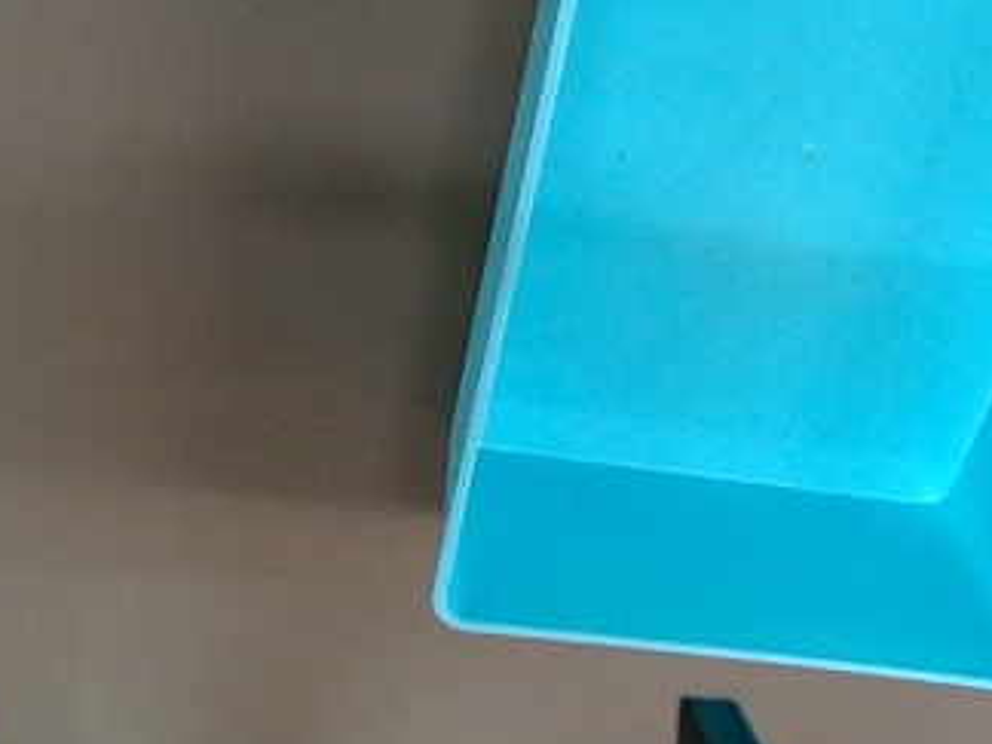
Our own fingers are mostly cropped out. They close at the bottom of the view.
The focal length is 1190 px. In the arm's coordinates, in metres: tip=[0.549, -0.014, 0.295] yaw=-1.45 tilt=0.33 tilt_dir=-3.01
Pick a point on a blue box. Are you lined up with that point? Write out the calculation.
Blue box: at (956, 93)
Going straight down, the gripper lands at: (373, 107)
Gap right in the image ≈ 0.212 m
Gap up in the image ≈ 0.003 m
Image right, in the arm's axes = (cos(yaw), sin(yaw)) = (cos(-1.45), sin(-1.45)) = (0.121, -0.993)
Image up, in the arm's axes = (-sin(yaw), cos(yaw)) = (0.993, 0.121)
Move = gap right * image right + gap up * image up = 0.212 * (0.121, -0.993) + 0.003 * (0.993, 0.121) = (0.029, -0.210) m
New position = tip + move = (0.549, -0.014) + (0.029, -0.210) = (0.578, -0.224) m
Length of the move = sqrt(0.029^2 + (-0.210)^2) = 0.212 m
Lined up (within 0.02 m)? 0.212 >= 0.02, so no
